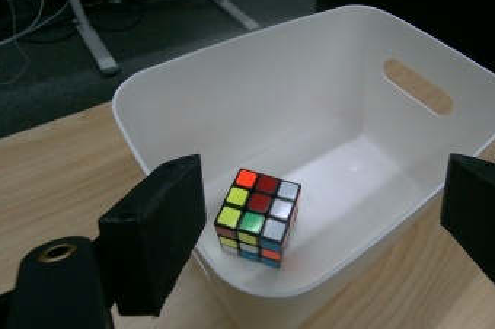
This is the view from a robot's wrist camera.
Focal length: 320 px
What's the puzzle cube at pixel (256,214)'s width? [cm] About 6 centimeters
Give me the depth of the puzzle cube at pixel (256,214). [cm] About 25 centimeters
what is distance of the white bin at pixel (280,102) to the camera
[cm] About 33 centimeters
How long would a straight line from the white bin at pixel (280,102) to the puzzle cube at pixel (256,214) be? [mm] About 130 millimeters
